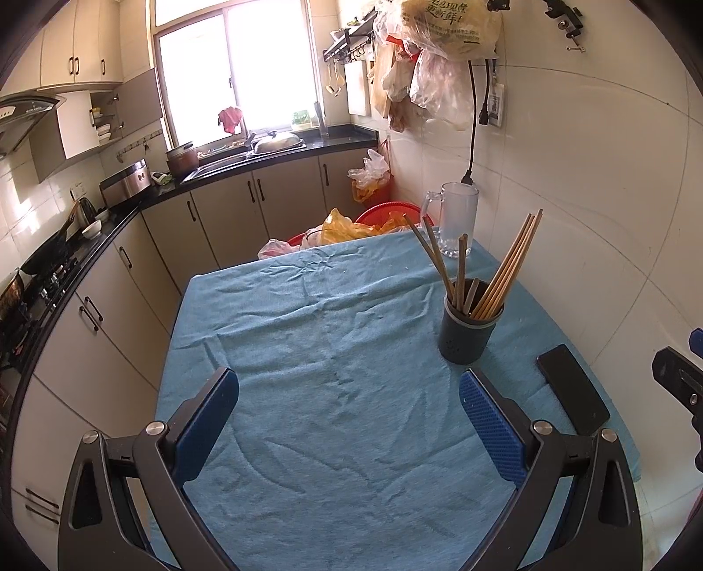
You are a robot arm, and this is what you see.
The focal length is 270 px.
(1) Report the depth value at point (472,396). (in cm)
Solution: 9.8cm
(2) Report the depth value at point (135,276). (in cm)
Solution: 107.6cm
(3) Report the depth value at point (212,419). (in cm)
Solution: 8.4cm
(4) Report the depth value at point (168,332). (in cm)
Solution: 134.7cm
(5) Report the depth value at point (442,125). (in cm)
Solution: 73.2cm
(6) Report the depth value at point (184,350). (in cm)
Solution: 41.7cm
